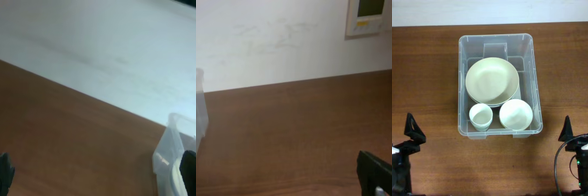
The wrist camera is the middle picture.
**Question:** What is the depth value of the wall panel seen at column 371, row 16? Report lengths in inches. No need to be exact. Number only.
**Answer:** 23

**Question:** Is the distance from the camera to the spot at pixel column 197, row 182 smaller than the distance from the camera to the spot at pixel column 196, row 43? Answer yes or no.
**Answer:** yes

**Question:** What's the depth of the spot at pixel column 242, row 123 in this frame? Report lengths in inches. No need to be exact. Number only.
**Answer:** 17

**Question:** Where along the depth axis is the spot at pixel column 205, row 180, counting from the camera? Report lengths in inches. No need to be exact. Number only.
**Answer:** 11

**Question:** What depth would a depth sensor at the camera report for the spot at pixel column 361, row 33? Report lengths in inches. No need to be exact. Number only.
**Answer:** 24

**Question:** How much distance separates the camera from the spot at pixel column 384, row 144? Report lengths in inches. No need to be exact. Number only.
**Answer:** 15

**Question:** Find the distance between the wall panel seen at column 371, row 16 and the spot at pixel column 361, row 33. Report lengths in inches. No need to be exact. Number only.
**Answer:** 2

